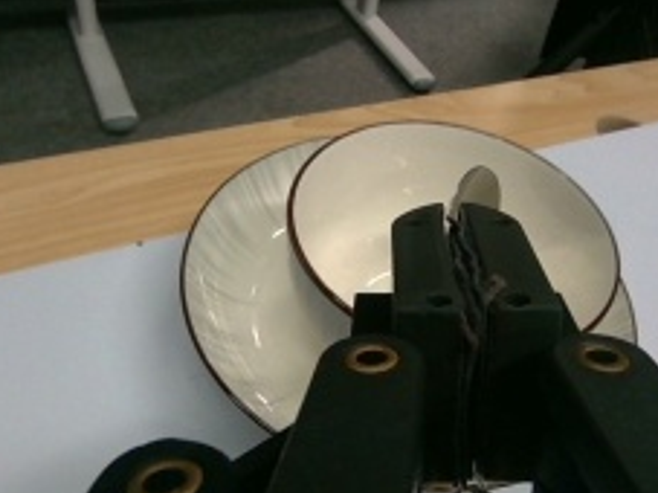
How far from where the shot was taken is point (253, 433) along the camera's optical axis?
0.229m

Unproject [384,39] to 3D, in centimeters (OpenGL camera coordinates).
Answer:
(14.9, 55.2, -166.3)

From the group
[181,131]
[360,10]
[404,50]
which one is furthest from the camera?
[360,10]

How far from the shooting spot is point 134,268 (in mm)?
278

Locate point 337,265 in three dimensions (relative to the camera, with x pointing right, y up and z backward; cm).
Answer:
(0.4, -0.7, -23.9)

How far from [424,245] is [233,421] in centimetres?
15.5

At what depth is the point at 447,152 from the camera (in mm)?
251

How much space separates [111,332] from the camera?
0.254 m

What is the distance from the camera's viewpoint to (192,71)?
4.982ft

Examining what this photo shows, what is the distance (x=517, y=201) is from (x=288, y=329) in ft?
0.342

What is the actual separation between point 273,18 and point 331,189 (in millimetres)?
1637

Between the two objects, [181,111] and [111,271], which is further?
[181,111]

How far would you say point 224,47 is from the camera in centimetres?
160.8

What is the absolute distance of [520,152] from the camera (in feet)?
0.803

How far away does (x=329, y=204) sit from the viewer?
23.3cm

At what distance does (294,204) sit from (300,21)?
1.665m

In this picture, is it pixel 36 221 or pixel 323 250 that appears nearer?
pixel 323 250
